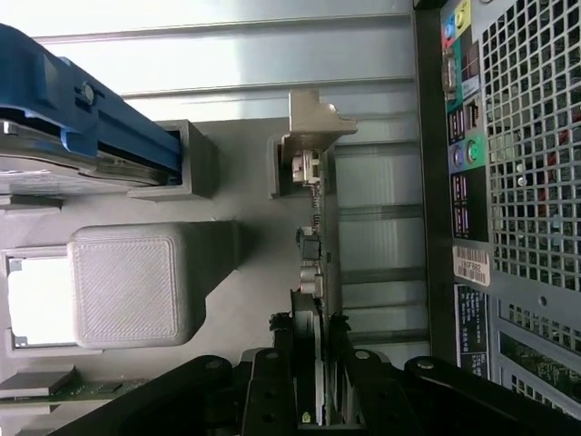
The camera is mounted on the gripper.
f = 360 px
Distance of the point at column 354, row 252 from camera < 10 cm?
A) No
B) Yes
A)

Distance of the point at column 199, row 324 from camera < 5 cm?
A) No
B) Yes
A)

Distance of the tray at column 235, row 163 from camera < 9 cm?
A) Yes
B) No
B)

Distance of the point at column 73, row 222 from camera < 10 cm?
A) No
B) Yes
A)

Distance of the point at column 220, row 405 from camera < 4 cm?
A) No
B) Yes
A)

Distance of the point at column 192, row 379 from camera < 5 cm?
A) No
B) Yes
A)

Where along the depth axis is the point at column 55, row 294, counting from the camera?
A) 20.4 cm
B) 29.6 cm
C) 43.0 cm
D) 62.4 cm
A)

